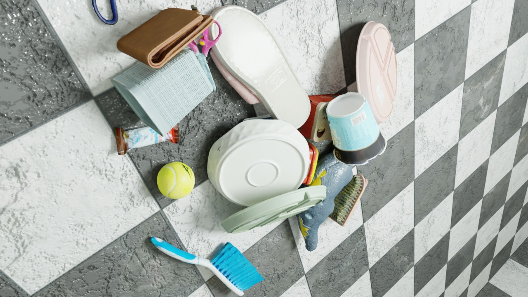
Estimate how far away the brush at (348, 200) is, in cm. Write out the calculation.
Edges: (360, 174), (335, 221)
Actual size parallel to the image plane ≈ 14.5 cm
Size in the image = sqrt((360 - 335)^2 + (221 - 174)^2) = 53 px
Focal length ≈ 380 px
Distance = focal length * actual size / size in the image = 380 * 14.5 / 53 = 104.0 cm
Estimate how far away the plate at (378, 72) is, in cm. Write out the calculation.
Edges: (377, 22), (377, 122)
Actual size parallel to the image plane ≈ 22.3 cm
Size in the image = 122 - 22 = 100 px
Distance = focal length * actual size / size in the image = 380 * 22.3 / 100 = 84.7 cm
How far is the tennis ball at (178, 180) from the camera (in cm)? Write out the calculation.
Edges: (156, 180), (195, 180)
Actual size parallel to the image plane ≈ 6.8 cm
Size in the image = 195 - 156 = 39 px
Distance = focal length * actual size / size in the image = 380 * 6.8 / 39 = 66.3 cm
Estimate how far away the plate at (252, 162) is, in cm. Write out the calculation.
Edges: (207, 162), (310, 162)
Actual size parallel to the image plane ≈ 20.1 cm
Size in the image = 310 - 207 = 103 px
Distance = focal length * actual size / size in the image = 380 * 20.1 / 103 = 74.2 cm
